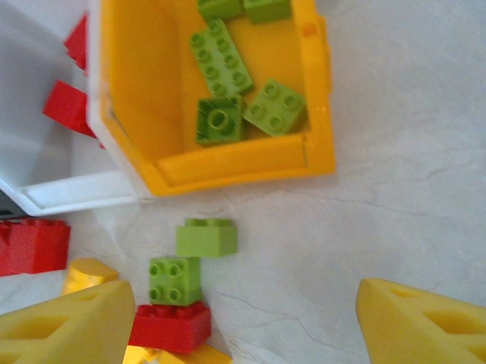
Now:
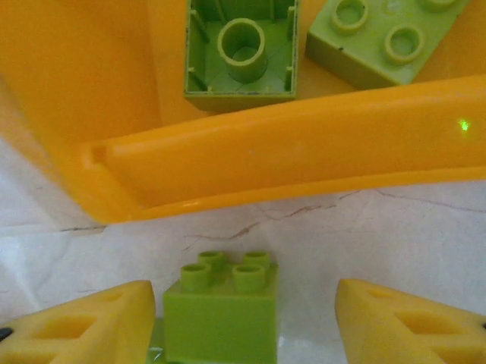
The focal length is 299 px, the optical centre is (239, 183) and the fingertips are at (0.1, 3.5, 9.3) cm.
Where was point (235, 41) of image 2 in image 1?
[216, 119]
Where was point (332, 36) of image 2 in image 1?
[251, 119]
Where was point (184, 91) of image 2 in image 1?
[195, 140]
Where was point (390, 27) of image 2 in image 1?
[270, 117]
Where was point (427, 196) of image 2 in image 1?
[307, 192]
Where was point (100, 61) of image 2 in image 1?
[157, 130]
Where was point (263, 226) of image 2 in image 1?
[230, 207]
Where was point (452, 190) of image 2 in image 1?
[319, 188]
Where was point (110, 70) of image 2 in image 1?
[160, 133]
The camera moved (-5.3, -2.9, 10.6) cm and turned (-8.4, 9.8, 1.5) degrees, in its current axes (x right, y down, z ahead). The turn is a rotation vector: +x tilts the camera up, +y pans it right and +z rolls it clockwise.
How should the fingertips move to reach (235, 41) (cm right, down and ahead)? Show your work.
Same point in image 1: (216, 119)
Lens distortion: small
Without the rotation = (216, 119) rotated by (8.4, -9.8, -1.5) degrees = (159, 70)
Disparity in x = 159 − 235 = -76 px
Pixels from centre = 159 − 239 = -80 px
Depth = (focal length × move right − pixels from centre × move ahead) ÷ disparity = (299 × (-5.3) − (-80) × 10.6) ÷ (-76) = (-1584.7 − (-848)) ÷ (-76) = -736.7 ÷ (-76) = 9.7 cm
Right of the camera = (x − centre x) × depth ÷ focal length = (235 − 239) × 9.7 ÷ 299 = -0.1 cm
Down from the camera = (y − centre y) × depth ÷ focal length = (41 − 183) × 9.7 ÷ 299 = -4.6 cm
Offset = (right, down, depth) − fingertips = (-0.1, -4.6, 9.7) − (0.1, 3.5, 9.3) = (-0.2, -8.1, 0.4) cm
Between the fingers? no
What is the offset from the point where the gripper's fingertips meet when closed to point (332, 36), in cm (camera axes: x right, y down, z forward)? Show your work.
Same point in image 1: (251, 119)
Lens distortion: small
Without the rotation = (251, 119) rotated by (8.4, -9.8, -1.5) degrees = (197, 71)
Disparity in x = 197 − 332 = -135 px
Pixels from centre = 197 − 239 = -42 px
Depth = (focal length × move right − pixels from centre × move ahead) ÷ disparity = (299 × (-5.3) − (-42) × 10.6) ÷ (-135) = (-1584.7 − (-445.2)) ÷ (-135) = -1139.5 ÷ (-135) = 8.4 cm
Right of the camera = (x − centre x) × depth ÷ focal length = (332 − 239) × 8.4 ÷ 299 = 2.6 cm
Down from the camera = (y − centre y) × depth ÷ focal length = (36 − 183) × 8.4 ÷ 299 = -4.1 cm
Offset = (right, down, depth) − fingertips = (2.6, -4.1, 8.4) − (0.1, 3.5, 9.3) = (2.5, -7.6, -0.9) cm
Between the fingers? no
